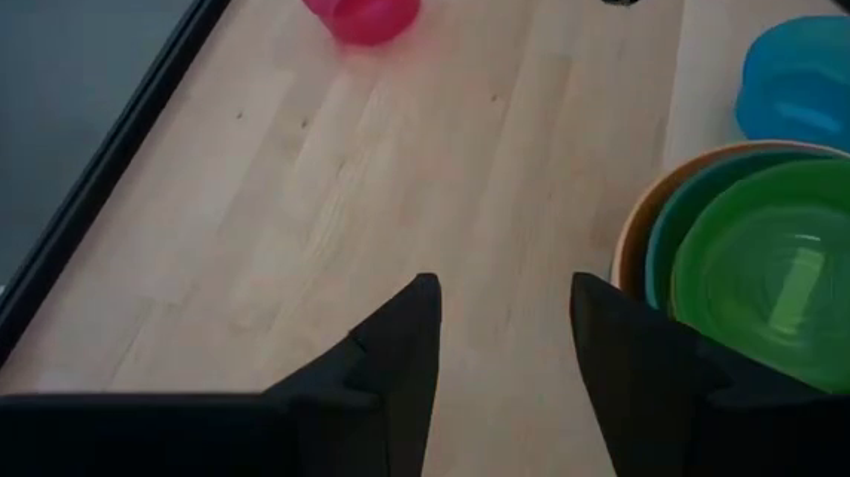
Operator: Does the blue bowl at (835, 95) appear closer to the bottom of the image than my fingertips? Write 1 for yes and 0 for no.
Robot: 0
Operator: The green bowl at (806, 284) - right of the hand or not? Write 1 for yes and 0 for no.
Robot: 1
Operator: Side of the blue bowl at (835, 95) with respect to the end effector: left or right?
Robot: right
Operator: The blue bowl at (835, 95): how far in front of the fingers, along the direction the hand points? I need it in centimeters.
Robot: 28.3 cm
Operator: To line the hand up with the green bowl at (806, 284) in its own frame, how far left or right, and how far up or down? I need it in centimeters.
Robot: right 16.3 cm / down 6.1 cm
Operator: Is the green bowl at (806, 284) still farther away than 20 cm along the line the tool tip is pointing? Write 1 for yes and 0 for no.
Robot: 0
